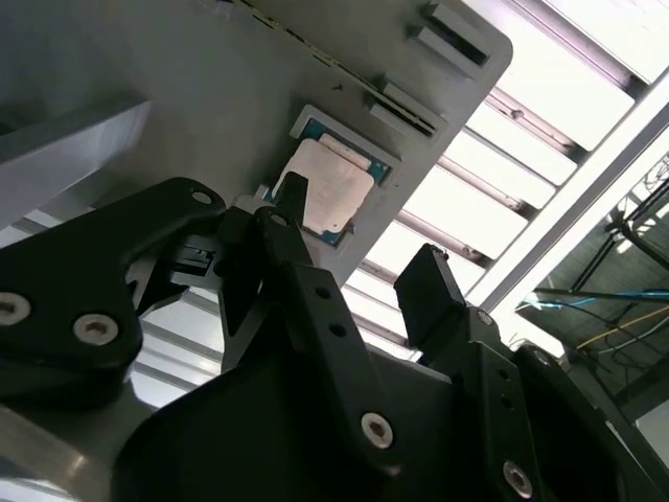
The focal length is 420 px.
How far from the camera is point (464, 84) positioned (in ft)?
0.661

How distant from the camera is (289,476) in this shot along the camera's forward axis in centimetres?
6.0

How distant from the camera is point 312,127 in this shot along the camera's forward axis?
0.201 metres

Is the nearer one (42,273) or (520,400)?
(42,273)

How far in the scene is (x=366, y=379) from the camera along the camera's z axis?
7.4 centimetres

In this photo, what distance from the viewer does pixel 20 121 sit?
212 millimetres

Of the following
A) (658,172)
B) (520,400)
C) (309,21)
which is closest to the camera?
(520,400)

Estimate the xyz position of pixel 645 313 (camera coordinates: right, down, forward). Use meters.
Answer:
(0.979, 0.204, 1.282)

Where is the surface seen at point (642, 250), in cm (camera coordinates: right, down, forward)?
(82.3, 0.7, 108.8)

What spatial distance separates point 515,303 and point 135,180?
0.808 ft

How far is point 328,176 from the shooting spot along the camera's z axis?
21.0cm

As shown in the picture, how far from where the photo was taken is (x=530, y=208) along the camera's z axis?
24.3cm

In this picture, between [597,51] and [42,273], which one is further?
[597,51]

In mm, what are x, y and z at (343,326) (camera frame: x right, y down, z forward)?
(2, 16, 84)

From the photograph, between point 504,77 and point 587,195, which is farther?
point 587,195

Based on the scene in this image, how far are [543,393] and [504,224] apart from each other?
0.159m

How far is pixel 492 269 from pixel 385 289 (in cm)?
6.9

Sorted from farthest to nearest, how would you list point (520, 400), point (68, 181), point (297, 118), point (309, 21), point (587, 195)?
point (587, 195)
point (297, 118)
point (309, 21)
point (68, 181)
point (520, 400)

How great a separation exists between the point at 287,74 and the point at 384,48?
0.048 m

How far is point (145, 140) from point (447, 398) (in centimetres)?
19.9

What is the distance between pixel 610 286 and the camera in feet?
4.055

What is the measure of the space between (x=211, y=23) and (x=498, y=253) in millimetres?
202

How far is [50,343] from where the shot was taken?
0.190 ft
